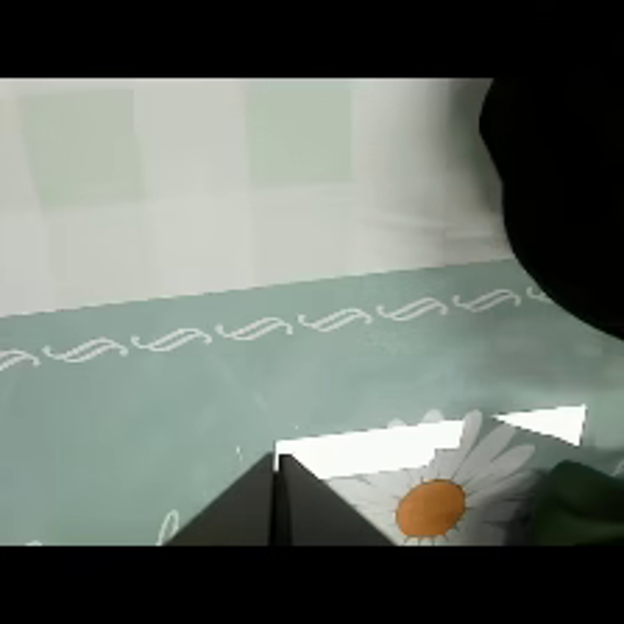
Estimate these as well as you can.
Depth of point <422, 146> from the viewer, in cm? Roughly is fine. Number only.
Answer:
27
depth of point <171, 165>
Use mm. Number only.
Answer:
254
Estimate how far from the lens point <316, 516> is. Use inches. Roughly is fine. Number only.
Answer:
6
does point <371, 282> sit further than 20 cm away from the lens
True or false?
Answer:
True.
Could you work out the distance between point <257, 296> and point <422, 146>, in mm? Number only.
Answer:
95
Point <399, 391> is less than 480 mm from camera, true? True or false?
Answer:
True.
